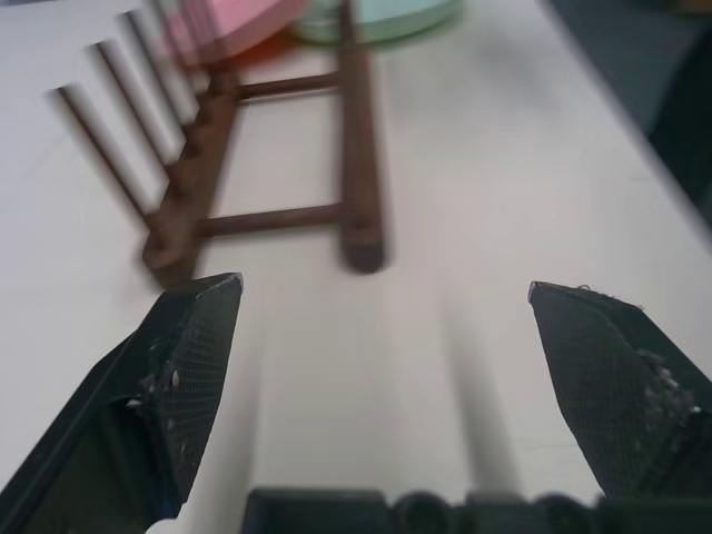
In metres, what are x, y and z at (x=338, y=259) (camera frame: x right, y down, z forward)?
(-0.007, -0.004, 0.206)

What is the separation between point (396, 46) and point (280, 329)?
0.846 ft

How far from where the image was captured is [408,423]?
15.4cm

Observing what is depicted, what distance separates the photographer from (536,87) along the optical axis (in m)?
0.28

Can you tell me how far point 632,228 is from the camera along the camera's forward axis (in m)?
0.20

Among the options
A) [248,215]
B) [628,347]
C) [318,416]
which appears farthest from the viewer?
[248,215]

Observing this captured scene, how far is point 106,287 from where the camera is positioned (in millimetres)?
213

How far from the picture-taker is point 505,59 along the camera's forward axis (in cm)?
30.7

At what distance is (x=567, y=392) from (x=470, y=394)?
2.90 inches

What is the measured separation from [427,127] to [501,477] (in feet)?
0.66

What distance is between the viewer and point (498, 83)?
0.29m

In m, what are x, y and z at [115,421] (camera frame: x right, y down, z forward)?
(-0.033, 0.021, 0.060)

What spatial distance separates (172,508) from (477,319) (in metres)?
0.14

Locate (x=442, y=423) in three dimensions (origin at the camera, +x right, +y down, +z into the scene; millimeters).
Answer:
(31, 54, 153)

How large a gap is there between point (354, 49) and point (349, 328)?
0.22 meters

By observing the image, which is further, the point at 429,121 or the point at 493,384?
the point at 429,121

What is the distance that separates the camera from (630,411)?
0.07 metres

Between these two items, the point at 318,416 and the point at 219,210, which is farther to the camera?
the point at 219,210

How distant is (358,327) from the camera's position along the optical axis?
0.18 m

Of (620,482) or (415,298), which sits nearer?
(620,482)

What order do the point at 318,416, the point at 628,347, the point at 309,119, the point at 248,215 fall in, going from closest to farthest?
the point at 628,347 < the point at 318,416 < the point at 248,215 < the point at 309,119

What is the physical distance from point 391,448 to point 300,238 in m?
0.11

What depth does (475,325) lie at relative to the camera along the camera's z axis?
0.18 meters
